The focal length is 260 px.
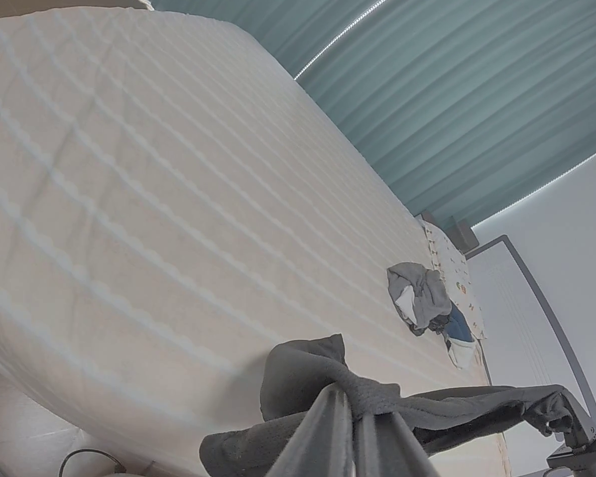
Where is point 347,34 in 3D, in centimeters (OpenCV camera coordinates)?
(24.0, -123.4, 132.2)

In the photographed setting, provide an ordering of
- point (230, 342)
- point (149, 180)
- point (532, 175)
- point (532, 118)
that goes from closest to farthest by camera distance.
point (230, 342)
point (149, 180)
point (532, 118)
point (532, 175)

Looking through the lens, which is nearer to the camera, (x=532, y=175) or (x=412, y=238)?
(x=412, y=238)

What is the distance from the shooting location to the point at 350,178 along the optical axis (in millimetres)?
1044

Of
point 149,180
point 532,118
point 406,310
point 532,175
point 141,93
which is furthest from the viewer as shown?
point 532,175

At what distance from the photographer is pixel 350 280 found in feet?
2.045

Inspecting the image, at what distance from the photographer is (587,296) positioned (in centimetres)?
75.2

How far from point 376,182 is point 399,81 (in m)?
0.711

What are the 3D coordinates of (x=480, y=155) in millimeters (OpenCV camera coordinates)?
(1249, -607, 1494)

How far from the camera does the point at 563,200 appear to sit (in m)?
1.187

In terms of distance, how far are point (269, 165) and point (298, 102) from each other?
0.632 m

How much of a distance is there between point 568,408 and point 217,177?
2.061 feet

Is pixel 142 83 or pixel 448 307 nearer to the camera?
pixel 142 83

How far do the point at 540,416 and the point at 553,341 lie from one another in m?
1.150

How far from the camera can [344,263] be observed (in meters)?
0.647

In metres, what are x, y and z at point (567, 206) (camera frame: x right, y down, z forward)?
(1.740, -0.250, 1.133)

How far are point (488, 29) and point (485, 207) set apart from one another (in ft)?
4.234

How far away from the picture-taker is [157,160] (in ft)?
1.342

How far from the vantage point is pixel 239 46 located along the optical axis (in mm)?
976

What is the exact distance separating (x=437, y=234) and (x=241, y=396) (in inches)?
58.71

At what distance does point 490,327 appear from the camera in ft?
3.669

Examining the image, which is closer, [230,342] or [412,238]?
[230,342]

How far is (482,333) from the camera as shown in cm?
112.4
